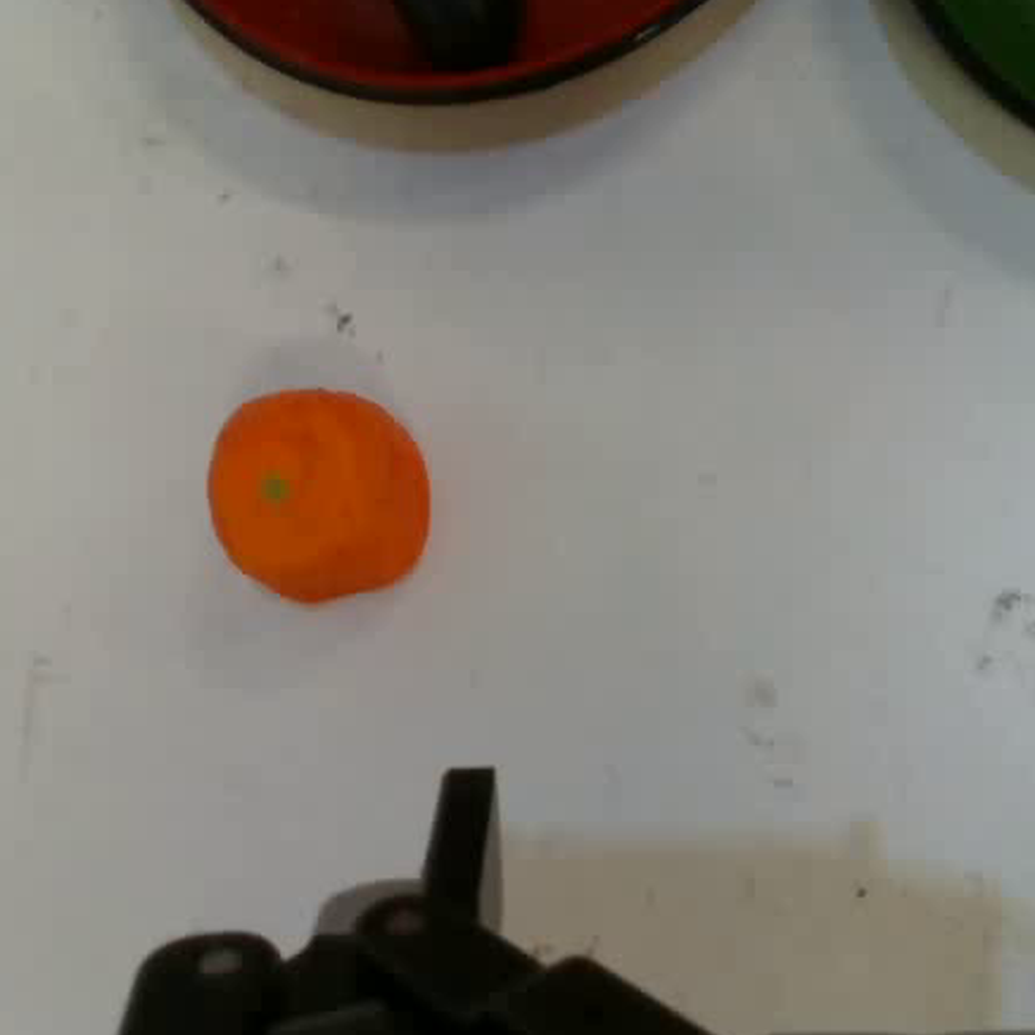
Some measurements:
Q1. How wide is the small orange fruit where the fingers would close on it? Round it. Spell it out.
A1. Six centimetres

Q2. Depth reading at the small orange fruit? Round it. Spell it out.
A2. Forty centimetres

